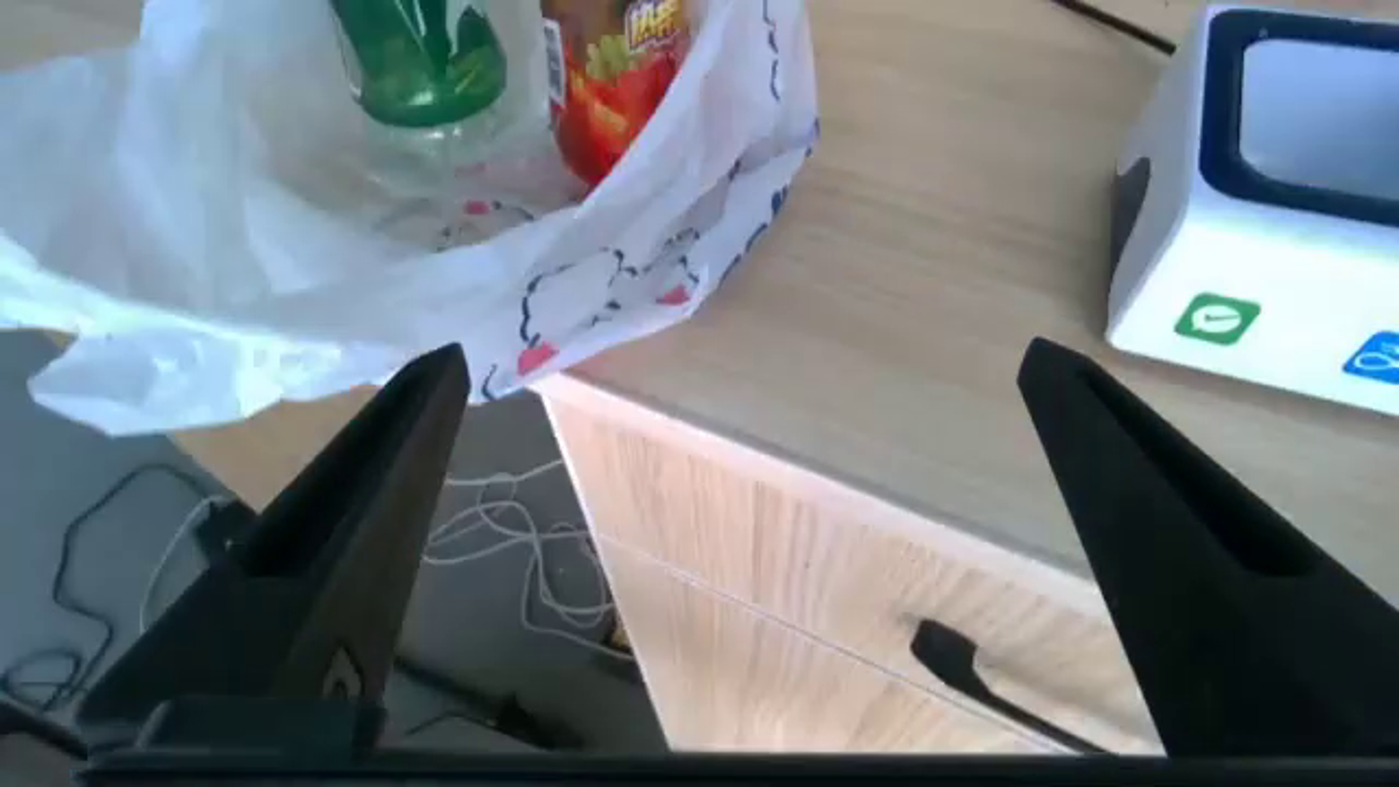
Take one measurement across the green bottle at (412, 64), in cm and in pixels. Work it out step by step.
Physical size: about 6.5 cm
Endpoints: (348, 64), (506, 64)
Size in pixels = 506 - 348 = 158 px
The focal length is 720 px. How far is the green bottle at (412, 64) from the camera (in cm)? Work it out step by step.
Depth = focal length * physical size / size in pixels = 720 * 6.5 / 158 = 29.6 cm
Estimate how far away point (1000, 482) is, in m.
0.213
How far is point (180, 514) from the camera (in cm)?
142.2
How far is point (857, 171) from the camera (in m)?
0.299
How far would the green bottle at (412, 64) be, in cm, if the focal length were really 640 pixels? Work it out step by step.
Depth = focal length * physical size / size in pixels = 640 * 6.5 / 158 = 26.3 cm
